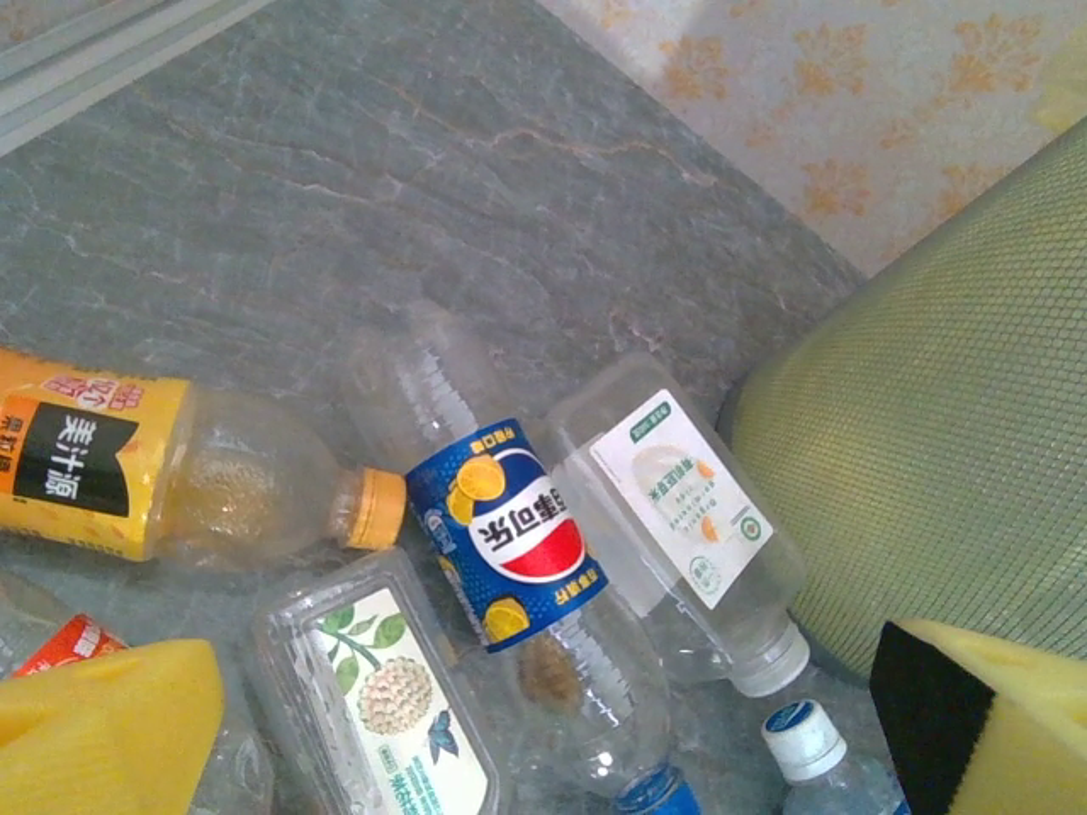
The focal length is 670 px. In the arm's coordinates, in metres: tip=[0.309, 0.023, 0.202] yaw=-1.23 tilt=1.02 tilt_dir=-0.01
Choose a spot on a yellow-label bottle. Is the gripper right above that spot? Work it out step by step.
Yellow-label bottle: pixel (129, 467)
Going straight down, the gripper lands at: (332, 707)
Error right in the image ≈ -0.071 m
Error up in the image ≈ 0.063 m
Image right, in the arm's axes = (cos(yaw), sin(yaw)) = (cos(-1.23), sin(-1.23)) = (0.334, -0.942)
Image up, in the arm's axes = (-sin(yaw), cos(yaw)) = (0.942, 0.334)
Move = error right * image right + error up * image up = -0.071 * (0.334, -0.942) + 0.063 * (0.942, 0.334) = (0.036, 0.088) m
Goal = tip + move = (0.309, 0.023) + (0.036, 0.088) = (0.345, 0.111) m
Distance to move = sqrt(0.036^2 + 0.088^2) = 0.095 m
Lined up (within 0.02 m)? 0.095 >= 0.02, so no
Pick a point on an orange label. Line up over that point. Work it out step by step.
Orange label: pixel (85, 433)
Going straight down, the gripper lands at: (332, 707)
Error right in the image ≈ -0.084 m
Error up in the image ≈ 0.072 m
Image right, in the arm's axes = (cos(yaw), sin(yaw)) = (cos(-1.23), sin(-1.23)) = (0.334, -0.942)
Image up, in the arm's axes = (-sin(yaw), cos(yaw)) = (0.942, 0.334)
Move = error right * image right + error up * image up = -0.084 * (0.334, -0.942) + 0.072 * (0.942, 0.334) = (0.040, 0.103) m
Goal = tip + move = (0.309, 0.023) + (0.040, 0.103) = (0.349, 0.126) m
Distance to move = sqrt(0.040^2 + 0.103^2) = 0.110 m
Lined up before moving (within 0.02 m)? 0.110 >= 0.02, so no
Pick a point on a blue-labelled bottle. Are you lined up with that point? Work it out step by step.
Blue-labelled bottle: pixel (428, 399)
Going straight down, the gripper lands at: (332, 707)
Error right in the image ≈ 0.023 m
Error up in the image ≈ 0.112 m
Image right, in the arm's axes = (cos(yaw), sin(yaw)) = (cos(-1.23), sin(-1.23)) = (0.334, -0.942)
Image up, in the arm's axes = (-sin(yaw), cos(yaw)) = (0.942, 0.334)
Move = error right * image right + error up * image up = 0.023 * (0.334, -0.942) + 0.112 * (0.942, 0.334) = (0.113, 0.016) m
Goal = tip + move = (0.309, 0.023) + (0.113, 0.016) = (0.422, 0.039) m
Distance to move = sqrt(0.113^2 + 0.016^2) = 0.114 m
Lined up (within 0.02 m)? 0.114 >= 0.02, so no
